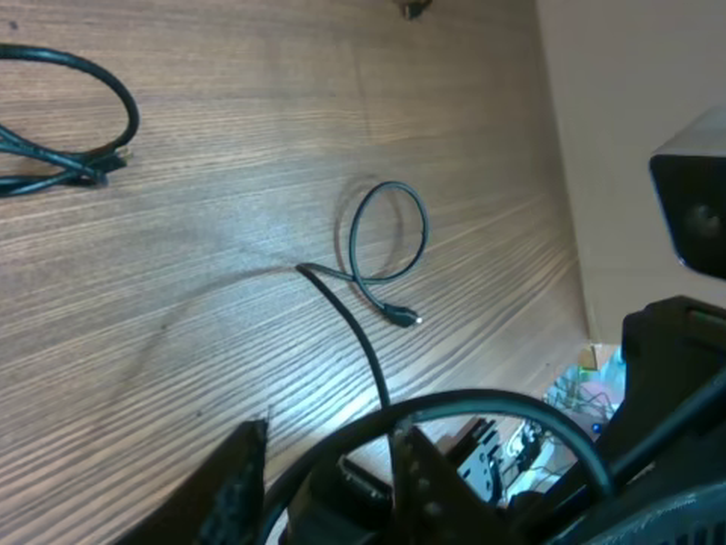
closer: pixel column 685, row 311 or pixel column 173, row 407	pixel column 685, row 311
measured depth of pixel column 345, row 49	46.1 cm
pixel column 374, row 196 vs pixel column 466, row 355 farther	pixel column 466, row 355
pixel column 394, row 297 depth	49.7 cm
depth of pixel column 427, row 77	55.7 cm
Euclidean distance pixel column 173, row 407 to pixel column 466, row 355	36.5 cm
